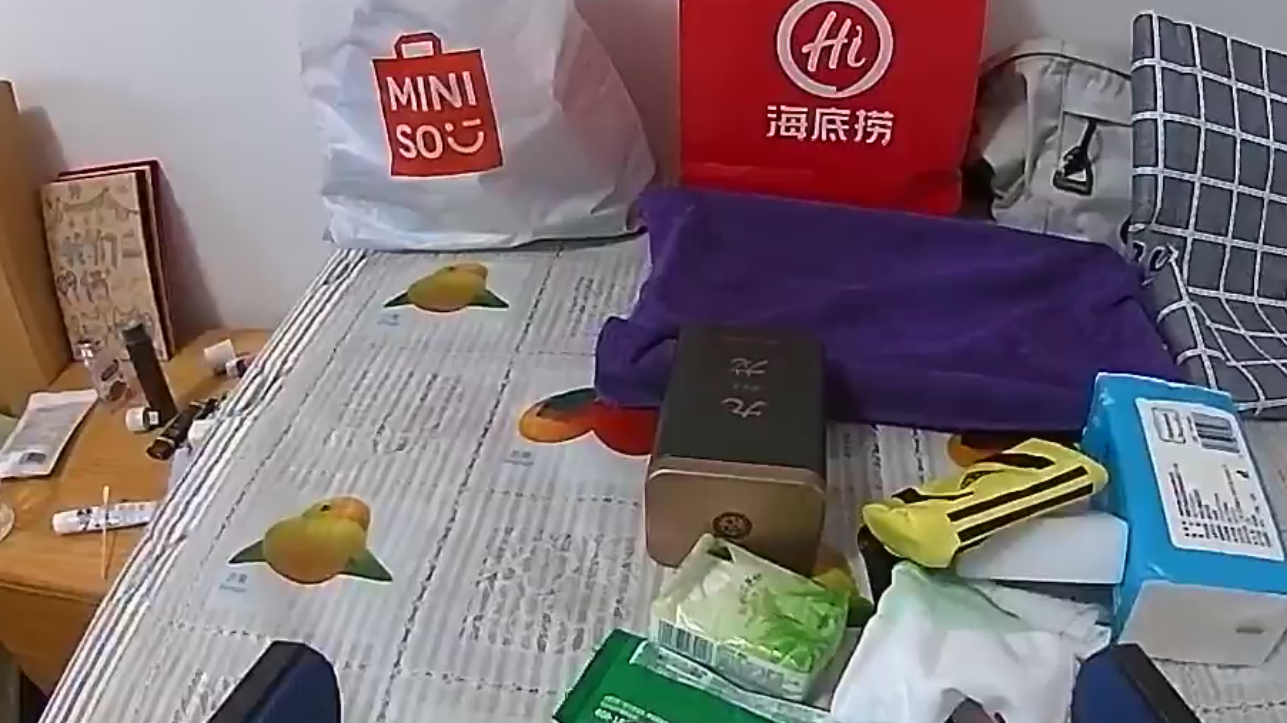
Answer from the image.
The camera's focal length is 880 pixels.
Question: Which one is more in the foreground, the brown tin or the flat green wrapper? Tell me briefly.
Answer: It looks like the flat green wrapper is nearer.

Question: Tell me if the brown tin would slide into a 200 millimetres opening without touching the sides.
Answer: yes

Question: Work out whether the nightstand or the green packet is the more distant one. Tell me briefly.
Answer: The nightstand lies farther out.

